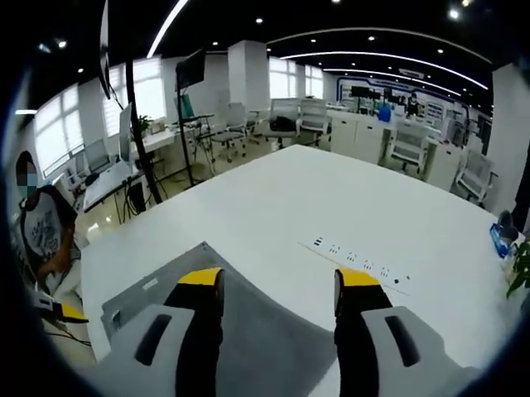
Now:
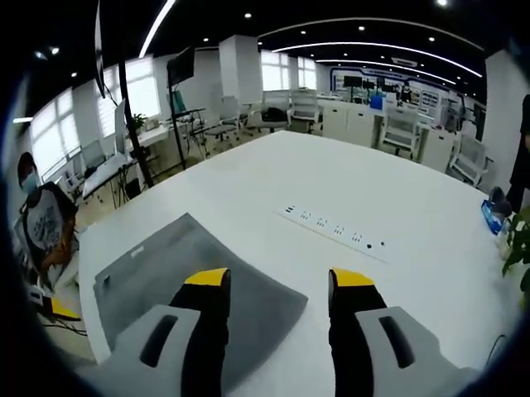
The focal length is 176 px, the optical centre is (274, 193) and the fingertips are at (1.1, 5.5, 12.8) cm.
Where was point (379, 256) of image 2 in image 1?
[402, 289]
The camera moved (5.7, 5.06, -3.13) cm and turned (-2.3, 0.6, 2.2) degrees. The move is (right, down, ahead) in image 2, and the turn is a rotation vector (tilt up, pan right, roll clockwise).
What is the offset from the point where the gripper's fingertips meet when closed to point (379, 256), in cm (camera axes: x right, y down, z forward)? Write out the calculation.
In image 1: (402, 289)
Lens distortion: too large to triangulate
Estimated depth ≈ 27.9 cm
Right of the camera ≈ 20.4 cm
Down from the camera ≈ 12.2 cm
From the fingertips = (right, down, depth) - fingertips = (20.4, 12.2, 27.9) - (1.1, 5.5, 12.8) = (19.3, 6.7, 15.1) cm
If I closed now, would that point be between the fingertips? no
